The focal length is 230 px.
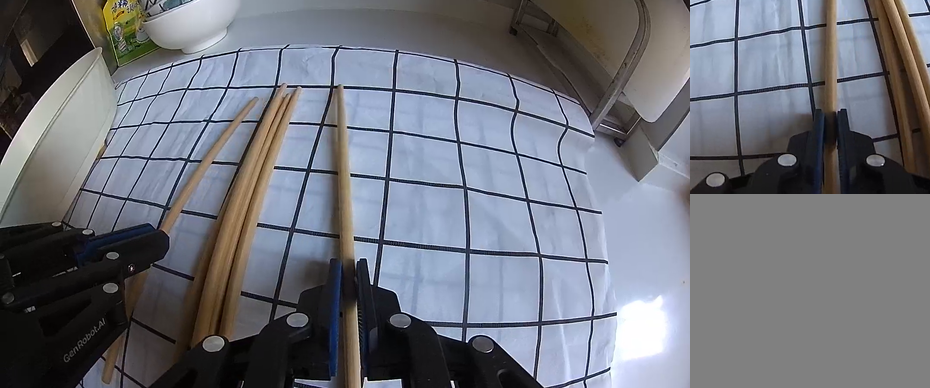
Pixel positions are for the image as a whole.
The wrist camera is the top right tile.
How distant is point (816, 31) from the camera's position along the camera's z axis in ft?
0.477

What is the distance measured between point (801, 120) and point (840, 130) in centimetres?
3.5

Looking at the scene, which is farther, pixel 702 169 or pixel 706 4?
pixel 706 4

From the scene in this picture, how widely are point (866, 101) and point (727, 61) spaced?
9.3cm

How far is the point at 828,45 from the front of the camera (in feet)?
0.464

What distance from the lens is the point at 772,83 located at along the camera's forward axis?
14.0cm

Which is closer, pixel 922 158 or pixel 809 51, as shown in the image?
pixel 922 158

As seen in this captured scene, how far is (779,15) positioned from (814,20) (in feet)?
0.084

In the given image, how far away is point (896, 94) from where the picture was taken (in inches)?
5.09

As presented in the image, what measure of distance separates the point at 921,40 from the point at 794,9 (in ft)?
0.297

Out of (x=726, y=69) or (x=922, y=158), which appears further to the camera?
(x=726, y=69)

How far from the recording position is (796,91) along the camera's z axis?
0.137 meters

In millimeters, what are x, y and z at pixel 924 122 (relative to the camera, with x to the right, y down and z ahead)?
(65, 17, 120)

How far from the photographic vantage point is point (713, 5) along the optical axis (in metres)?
0.156

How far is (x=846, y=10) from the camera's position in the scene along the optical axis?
0.483ft

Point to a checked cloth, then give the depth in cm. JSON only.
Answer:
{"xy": [741, 40], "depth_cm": 14.8}

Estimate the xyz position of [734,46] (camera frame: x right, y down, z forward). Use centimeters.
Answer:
(-5.2, -3.3, 14.8)

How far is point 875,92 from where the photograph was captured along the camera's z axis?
0.439 feet
